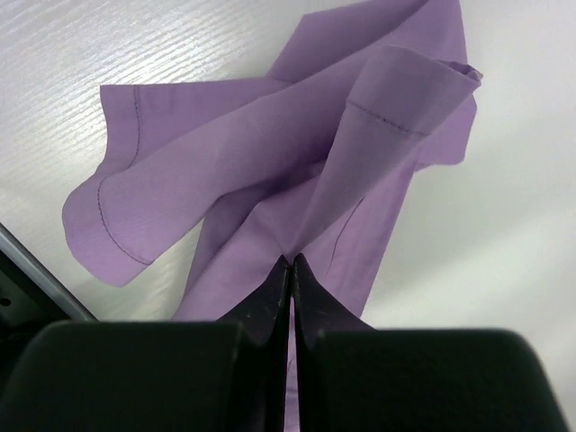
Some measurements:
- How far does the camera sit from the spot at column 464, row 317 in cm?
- 30.7 centimeters
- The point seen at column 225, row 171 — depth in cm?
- 20.5 centimeters
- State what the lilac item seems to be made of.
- soft fabric
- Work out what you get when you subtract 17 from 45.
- Subtracting 17 from 45 gives 28.
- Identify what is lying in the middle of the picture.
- It is a crumpled lilac garment or cloth with stitched hems.
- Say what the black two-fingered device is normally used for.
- gripping and picking up objects
